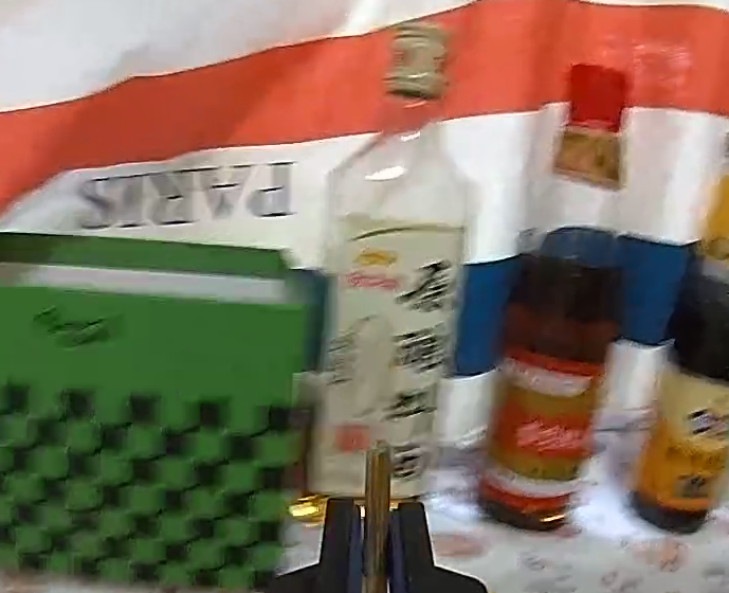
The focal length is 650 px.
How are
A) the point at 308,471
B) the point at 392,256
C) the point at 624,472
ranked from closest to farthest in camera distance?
the point at 392,256 < the point at 308,471 < the point at 624,472

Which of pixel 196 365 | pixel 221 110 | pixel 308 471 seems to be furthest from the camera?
pixel 221 110

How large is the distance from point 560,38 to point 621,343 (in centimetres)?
18.2

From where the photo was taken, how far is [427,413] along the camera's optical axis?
31.6 cm

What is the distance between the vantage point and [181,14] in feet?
0.93

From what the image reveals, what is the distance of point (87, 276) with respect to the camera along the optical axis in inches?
13.37

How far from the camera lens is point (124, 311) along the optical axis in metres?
0.23

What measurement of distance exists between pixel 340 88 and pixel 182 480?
9.20 inches

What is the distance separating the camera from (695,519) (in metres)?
0.35

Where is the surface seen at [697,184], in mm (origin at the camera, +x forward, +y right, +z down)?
(339, 193, -68)

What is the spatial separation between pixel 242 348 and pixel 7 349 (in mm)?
93

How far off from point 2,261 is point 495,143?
0.914 ft

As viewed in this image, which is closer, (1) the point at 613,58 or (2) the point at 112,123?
(2) the point at 112,123

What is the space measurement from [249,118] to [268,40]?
0.169ft

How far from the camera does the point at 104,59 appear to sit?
27.4 cm

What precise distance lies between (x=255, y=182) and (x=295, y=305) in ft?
0.51

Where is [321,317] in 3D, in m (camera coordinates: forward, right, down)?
(0.313, -0.021, 0.010)

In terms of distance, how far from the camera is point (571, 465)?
33.6 cm

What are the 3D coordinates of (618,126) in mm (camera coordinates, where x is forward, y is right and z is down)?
(316, 133, -91)

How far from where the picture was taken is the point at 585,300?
1.068 feet

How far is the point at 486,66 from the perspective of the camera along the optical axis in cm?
31.9

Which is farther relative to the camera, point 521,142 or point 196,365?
point 521,142

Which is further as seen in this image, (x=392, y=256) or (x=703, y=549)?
(x=703, y=549)
